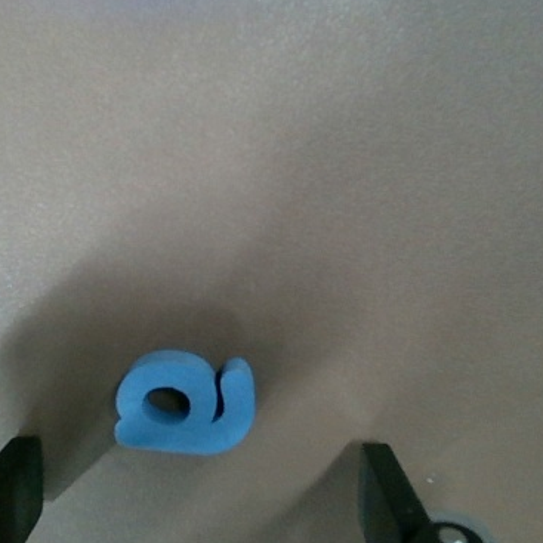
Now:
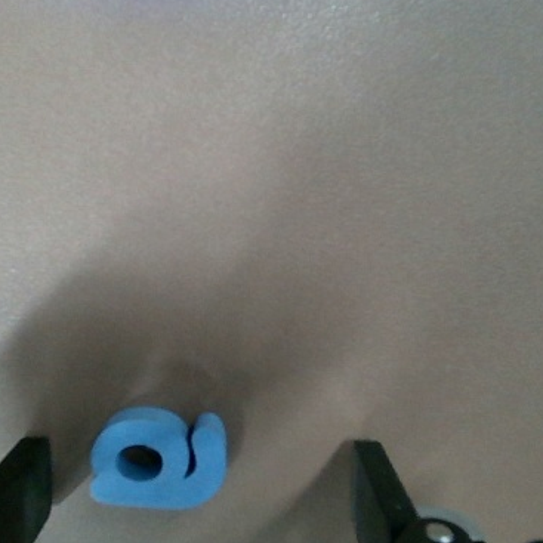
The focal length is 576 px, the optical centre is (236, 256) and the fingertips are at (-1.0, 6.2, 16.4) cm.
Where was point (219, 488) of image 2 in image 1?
[245, 437]
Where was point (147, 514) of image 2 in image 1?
[171, 460]
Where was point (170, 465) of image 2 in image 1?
[197, 409]
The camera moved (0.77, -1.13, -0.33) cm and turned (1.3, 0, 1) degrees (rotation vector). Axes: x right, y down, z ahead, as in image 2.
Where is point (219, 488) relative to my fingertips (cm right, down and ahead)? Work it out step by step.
Match in image 1: (245, 437)
Lens distortion: small
With the camera's turn undone = (245, 437) rotated by (-1.3, 0, -1) degrees = (248, 451)
Disparity in y = 451 - 488 = -37 px
Pixels from centre = 451 - 256 = 195 px
Depth = (focal length * move down - pixels from centre * move ahead) / disparity = (576 * (-1.13) - 195 * (-0.33)) / (-37) = (-650.88 - (-64.35)) / (-37) = -586.53 / (-37) = 15.9 cm
Right of the camera = (x - centre x) * depth / focal length = (219 - 236) * 15.9 / 576 = -0.5 cm
Down from the camera = (y - centre y) * depth / focal length = (488 - 256) * 15.9 / 576 = 6.4 cm
Offset = (right, down, depth) - fingertips = (-0.5, 6.4, 15.9) - (-1.0, 6.2, 16.4) = (0.5, 0.2, -0.5) cm
Is that point where the fingertips would close? yes
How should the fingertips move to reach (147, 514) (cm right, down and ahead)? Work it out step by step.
Match in image 1: (171, 460)
Lens distortion: small
With the camera's turn undone = (171, 460) rotated by (-1.3, 0, -1) degrees = (174, 476)
Disparity in y = 476 - 514 = -38 px
Pixels from centre = 476 - 256 = 220 px
Depth = (focal length * move down - pixels from centre * move ahead) / disparity = (576 * (-1.13) - 220 * (-0.33)) / (-38) = (-650.88 - (-72.6)) / (-38) = -578.28 / (-38) = 15.2 cm
Right of the camera = (x - centre x) * depth / focal length = (147 - 236) * 15.2 / 576 = -2.3 cm
Down from the camera = (y - centre y) * depth / focal length = (514 - 256) * 15.2 / 576 = 6.8 cm
Offset = (right, down, depth) - fingertips = (-2.3, 6.8, 15.2) - (-1.0, 6.2, 16.4) = (-1.3, 0.6, -1.2) cm
Is that point where the fingertips would close? yes
